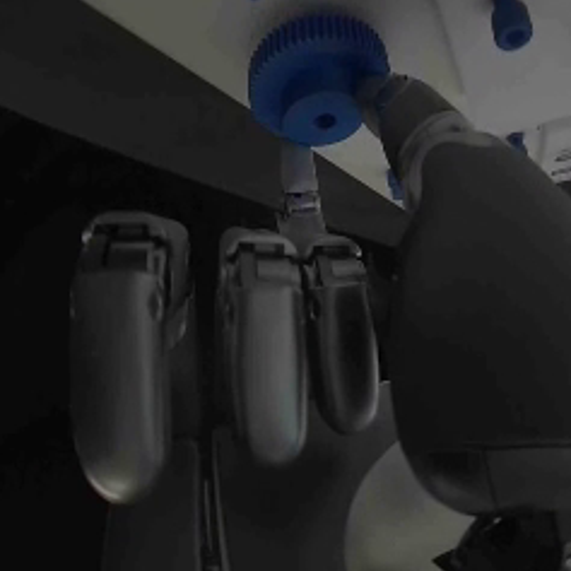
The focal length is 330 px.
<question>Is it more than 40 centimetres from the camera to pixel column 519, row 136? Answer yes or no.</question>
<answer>No</answer>
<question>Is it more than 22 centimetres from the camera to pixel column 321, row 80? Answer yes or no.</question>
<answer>No</answer>
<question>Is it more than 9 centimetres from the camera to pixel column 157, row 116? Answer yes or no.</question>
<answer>Yes</answer>
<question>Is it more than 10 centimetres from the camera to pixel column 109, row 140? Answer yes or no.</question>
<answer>Yes</answer>
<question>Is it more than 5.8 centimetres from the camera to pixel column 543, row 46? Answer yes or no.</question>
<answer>Yes</answer>
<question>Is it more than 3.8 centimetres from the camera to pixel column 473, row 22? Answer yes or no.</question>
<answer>Yes</answer>
